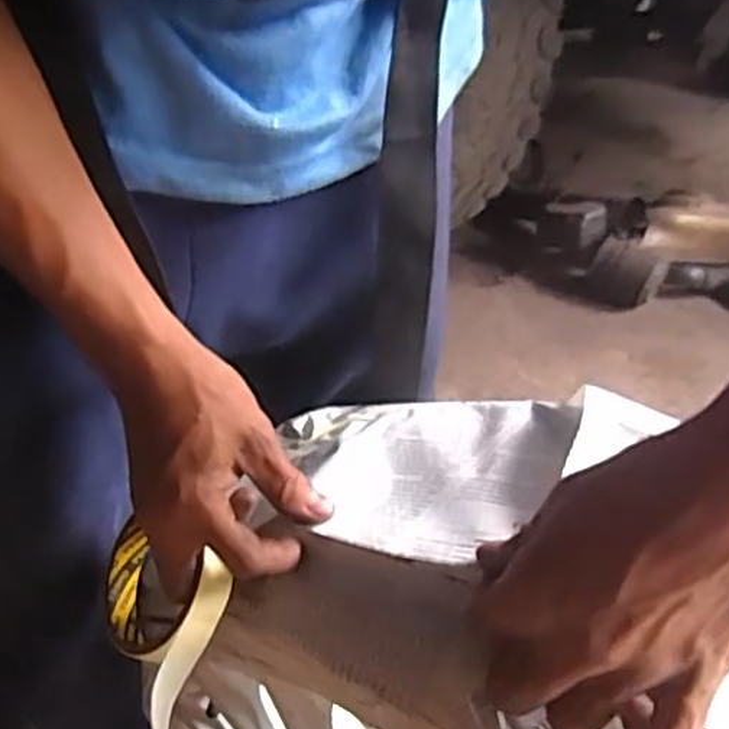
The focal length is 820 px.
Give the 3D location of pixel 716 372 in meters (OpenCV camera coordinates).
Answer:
(0.598, 0.038, 1.640)

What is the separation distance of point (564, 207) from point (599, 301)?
207 mm

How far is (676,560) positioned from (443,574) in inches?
4.45

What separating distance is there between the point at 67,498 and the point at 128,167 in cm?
16.7

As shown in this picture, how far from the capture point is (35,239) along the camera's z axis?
0.325 metres

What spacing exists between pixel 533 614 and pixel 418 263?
0.854 feet

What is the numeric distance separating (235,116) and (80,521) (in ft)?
0.697

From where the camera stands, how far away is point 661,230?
1.989 m

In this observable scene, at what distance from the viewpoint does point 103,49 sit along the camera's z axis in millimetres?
355

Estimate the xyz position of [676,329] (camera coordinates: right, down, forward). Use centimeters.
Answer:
(56.9, -4.2, 177.4)

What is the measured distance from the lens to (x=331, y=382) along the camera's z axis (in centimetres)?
54.6

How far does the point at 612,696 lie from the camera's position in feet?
0.902

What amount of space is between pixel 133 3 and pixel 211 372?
0.482 feet

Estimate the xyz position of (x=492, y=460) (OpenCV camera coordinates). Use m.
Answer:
(0.059, 0.050, 0.419)

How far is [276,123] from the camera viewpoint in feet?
1.316

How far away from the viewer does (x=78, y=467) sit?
416 mm

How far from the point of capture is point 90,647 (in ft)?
1.417

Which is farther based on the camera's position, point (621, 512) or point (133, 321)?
point (133, 321)

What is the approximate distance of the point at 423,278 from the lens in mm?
500
